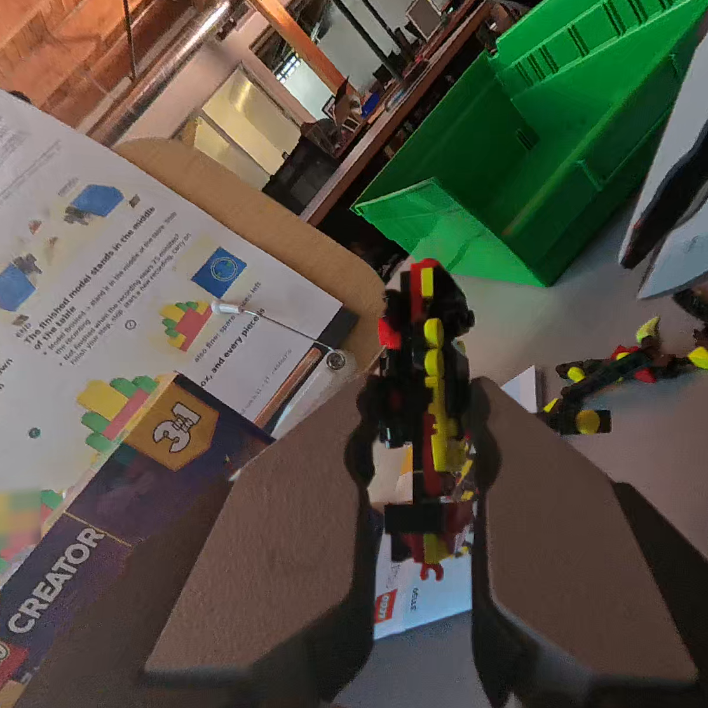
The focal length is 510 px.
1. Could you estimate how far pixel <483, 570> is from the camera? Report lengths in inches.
2.8 in
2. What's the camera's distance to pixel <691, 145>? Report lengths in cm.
14.6 cm
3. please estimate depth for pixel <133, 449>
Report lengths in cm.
24.1 cm
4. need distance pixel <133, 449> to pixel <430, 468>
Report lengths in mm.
162 mm
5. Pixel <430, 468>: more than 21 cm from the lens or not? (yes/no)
no
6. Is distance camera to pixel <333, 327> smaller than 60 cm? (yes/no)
yes
